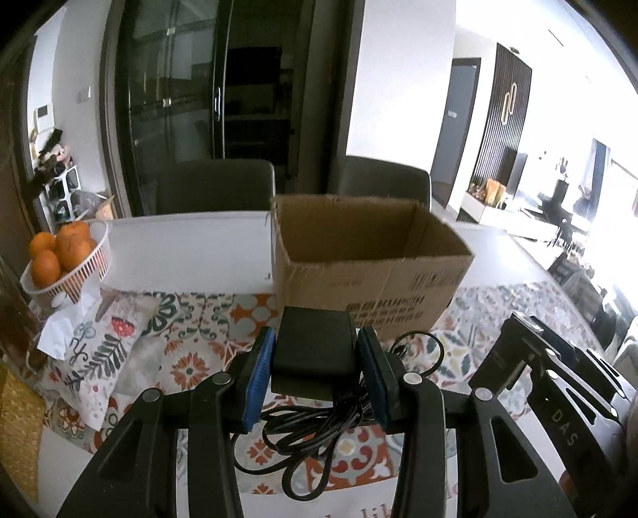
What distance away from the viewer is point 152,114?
1.04 meters

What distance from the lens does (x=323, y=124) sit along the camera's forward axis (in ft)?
4.45

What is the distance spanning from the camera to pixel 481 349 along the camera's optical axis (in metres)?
0.33

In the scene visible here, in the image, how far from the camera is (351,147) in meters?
1.28

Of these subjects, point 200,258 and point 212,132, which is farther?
point 212,132

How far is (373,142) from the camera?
127.2 centimetres

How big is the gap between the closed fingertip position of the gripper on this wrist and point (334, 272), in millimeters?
97

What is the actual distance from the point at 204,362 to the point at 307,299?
0.17 m

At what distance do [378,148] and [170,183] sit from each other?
1169mm

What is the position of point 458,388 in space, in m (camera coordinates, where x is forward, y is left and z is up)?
(0.273, -0.199, -0.165)

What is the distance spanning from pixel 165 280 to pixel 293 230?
254 mm

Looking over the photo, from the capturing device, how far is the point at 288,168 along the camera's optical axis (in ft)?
5.13

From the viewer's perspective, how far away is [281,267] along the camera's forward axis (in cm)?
23.1

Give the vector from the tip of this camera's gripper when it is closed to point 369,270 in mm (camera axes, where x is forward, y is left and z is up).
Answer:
(97, -50, 35)

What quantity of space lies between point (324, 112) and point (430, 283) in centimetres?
145.0

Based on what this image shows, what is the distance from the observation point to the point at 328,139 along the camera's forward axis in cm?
140.8

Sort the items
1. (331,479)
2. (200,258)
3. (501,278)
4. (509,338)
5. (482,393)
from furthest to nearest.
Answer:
(501,278)
(200,258)
(331,479)
(509,338)
(482,393)

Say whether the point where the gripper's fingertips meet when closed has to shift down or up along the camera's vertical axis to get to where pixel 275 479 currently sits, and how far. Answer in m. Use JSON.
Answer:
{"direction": "down", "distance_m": 0.178}

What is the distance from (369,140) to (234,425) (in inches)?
58.48

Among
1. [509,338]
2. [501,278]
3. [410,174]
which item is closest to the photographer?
[509,338]

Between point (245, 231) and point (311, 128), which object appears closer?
point (245, 231)

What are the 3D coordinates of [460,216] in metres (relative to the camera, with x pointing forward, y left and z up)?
(2.525, -1.726, 0.657)

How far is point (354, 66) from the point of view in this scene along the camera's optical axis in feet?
3.15

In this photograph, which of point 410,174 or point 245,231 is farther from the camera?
point 410,174

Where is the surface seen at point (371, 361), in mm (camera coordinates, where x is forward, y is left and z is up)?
(89, -22, -35)

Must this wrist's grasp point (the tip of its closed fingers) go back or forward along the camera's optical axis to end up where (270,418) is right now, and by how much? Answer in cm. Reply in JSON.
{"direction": "back", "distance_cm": 2.7}

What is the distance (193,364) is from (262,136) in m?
2.95
